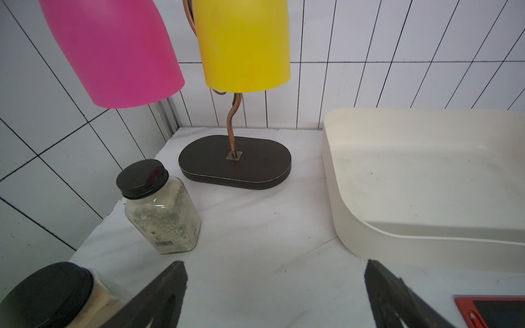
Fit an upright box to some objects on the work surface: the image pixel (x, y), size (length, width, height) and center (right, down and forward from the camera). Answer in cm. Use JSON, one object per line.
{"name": "glass jar with black lid", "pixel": [158, 204], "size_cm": [5.1, 4.5, 11.1], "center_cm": [-10.8, 5.5, 21.6]}

